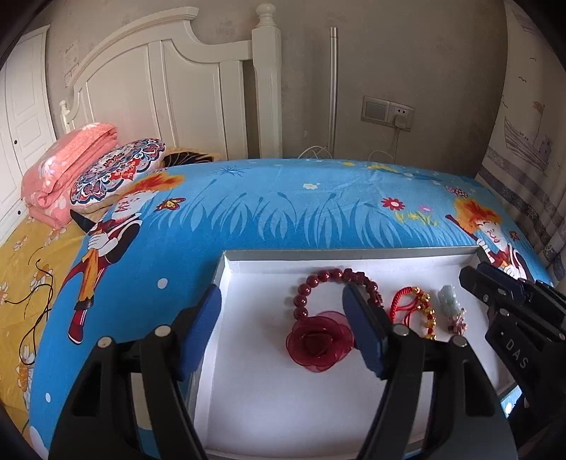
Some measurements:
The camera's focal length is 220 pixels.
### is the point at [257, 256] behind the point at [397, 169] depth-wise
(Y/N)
N.

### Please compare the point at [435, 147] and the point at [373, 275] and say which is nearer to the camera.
The point at [373, 275].

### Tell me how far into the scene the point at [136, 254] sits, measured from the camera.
Roughly 225 mm.

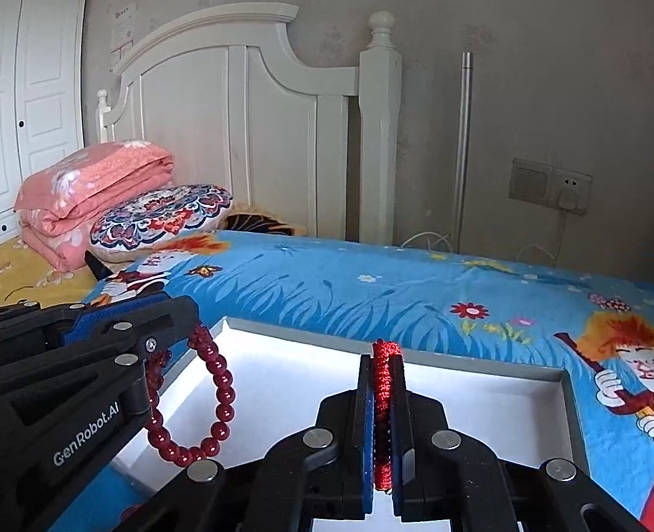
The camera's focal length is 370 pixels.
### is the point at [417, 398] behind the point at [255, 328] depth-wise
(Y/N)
N.

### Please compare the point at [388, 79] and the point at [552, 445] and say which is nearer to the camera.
The point at [552, 445].

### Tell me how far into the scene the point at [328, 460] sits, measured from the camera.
Roughly 73 mm.

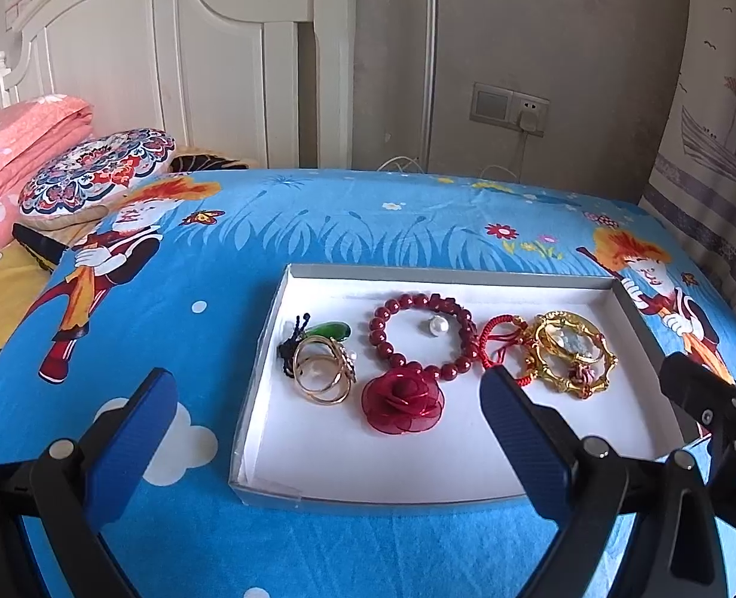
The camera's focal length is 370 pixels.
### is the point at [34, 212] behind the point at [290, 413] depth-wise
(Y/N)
Y.

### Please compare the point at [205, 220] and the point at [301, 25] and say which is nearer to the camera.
The point at [205, 220].

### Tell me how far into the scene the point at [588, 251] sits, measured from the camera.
Roughly 377 mm.

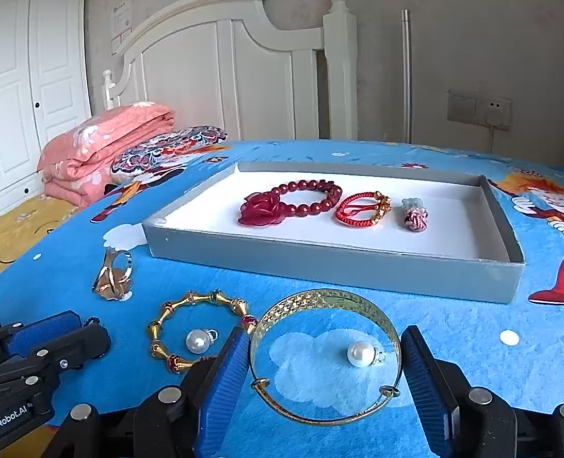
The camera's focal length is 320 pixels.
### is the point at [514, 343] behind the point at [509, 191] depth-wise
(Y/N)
N.

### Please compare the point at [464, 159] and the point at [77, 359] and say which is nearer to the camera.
The point at [77, 359].

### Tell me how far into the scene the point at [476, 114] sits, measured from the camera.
Roughly 691 mm.

